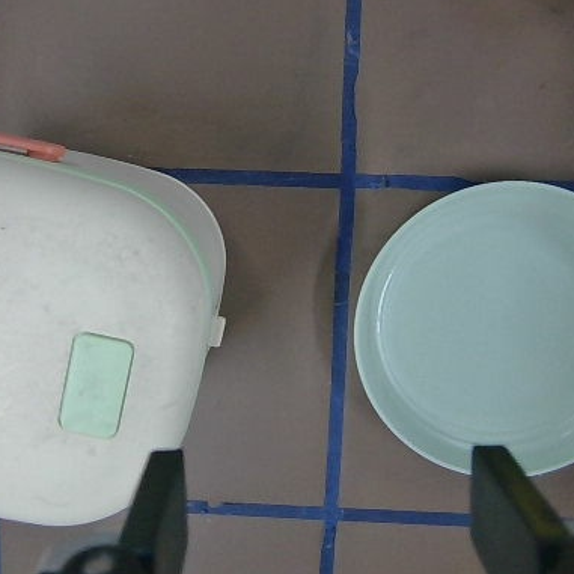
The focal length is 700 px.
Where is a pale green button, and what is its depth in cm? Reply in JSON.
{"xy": [95, 386], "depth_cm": 30.0}
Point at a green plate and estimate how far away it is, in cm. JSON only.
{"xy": [509, 311], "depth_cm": 47.3}
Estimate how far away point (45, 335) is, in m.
0.30
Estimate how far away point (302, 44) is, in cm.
45.9
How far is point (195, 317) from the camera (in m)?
0.31
